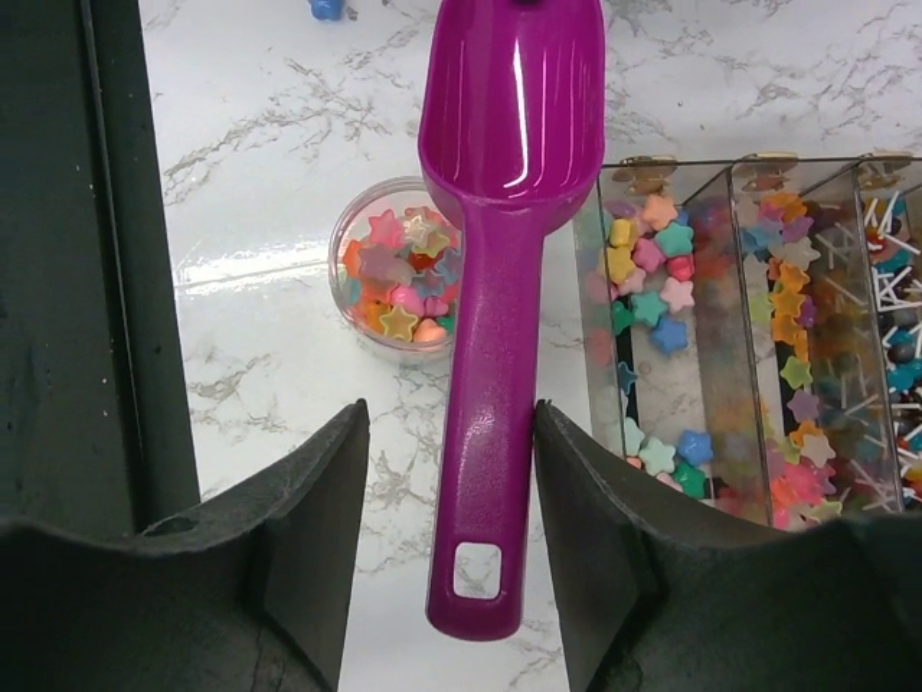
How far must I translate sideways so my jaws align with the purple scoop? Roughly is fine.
Right: 20 mm
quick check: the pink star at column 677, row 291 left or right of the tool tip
Right
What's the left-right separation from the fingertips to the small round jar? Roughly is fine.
Left: 32 mm
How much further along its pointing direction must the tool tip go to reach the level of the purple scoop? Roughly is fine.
94 mm
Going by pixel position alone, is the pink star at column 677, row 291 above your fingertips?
Yes
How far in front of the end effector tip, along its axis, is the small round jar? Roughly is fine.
163 mm
